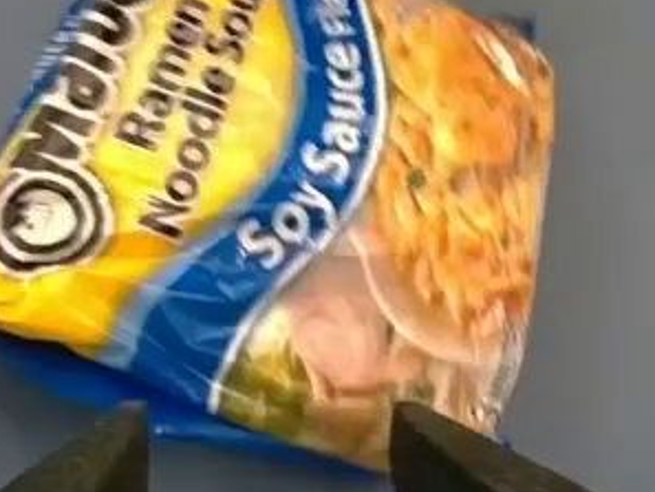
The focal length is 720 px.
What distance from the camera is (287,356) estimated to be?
0.385 feet

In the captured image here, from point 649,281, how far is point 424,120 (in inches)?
3.92

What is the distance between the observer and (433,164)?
0.140m

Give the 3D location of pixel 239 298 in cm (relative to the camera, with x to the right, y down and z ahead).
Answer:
(-1.5, 0.9, 11.6)

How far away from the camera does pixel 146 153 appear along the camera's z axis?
0.116m

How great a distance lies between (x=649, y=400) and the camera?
0.627 feet

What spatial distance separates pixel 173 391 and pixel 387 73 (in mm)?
72

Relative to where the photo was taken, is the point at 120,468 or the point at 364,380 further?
the point at 364,380

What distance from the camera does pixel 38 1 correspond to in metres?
0.159

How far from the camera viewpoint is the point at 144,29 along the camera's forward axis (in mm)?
124

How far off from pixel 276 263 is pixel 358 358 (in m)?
0.021

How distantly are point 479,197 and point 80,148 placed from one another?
0.075m

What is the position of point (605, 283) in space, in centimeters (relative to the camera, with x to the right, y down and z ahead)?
(7.1, 1.0, 20.1)

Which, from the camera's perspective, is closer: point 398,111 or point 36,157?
point 36,157

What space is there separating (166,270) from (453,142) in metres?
0.063

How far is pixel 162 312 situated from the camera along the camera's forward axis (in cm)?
11.1

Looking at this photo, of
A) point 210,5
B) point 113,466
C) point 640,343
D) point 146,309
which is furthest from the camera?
point 640,343

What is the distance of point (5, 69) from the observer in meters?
0.149

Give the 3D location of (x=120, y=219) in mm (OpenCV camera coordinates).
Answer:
(-33, -4, 111)

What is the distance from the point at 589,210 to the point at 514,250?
7.2 centimetres

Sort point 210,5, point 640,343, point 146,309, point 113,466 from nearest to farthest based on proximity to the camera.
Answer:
point 113,466, point 146,309, point 210,5, point 640,343

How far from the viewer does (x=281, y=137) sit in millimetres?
127

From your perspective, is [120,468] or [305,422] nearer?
[120,468]
